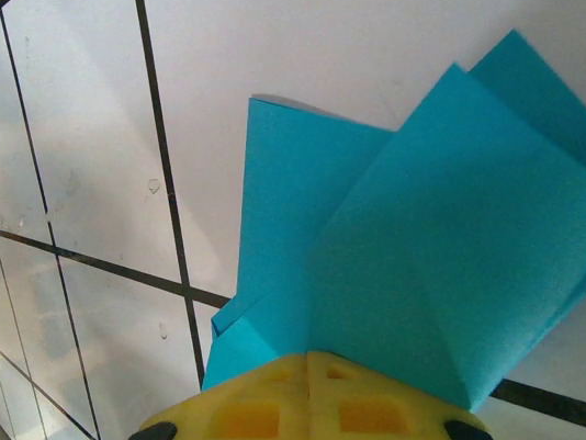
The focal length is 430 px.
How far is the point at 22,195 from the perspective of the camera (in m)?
0.203

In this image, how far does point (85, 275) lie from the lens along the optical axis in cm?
17.3

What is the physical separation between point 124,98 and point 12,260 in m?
0.172

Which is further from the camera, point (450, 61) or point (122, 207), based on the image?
point (122, 207)

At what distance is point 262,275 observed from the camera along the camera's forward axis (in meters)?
0.094

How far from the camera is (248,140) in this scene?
0.090 metres

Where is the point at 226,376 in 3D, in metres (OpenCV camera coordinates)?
(-0.016, 0.039, 0.107)

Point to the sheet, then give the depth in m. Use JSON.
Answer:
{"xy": [440, 255], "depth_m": 0.063}

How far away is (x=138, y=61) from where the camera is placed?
4.42 inches

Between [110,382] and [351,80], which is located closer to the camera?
[351,80]

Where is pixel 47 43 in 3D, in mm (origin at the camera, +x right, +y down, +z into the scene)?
(-83, -60, 146)

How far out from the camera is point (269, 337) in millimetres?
94

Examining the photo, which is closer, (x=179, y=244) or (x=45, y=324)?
(x=179, y=244)

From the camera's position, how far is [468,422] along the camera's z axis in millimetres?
62

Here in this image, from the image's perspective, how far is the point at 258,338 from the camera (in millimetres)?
96

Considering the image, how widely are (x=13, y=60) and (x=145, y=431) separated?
16.8 cm

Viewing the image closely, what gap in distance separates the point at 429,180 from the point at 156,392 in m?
0.131

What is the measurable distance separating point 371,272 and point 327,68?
1.41 inches
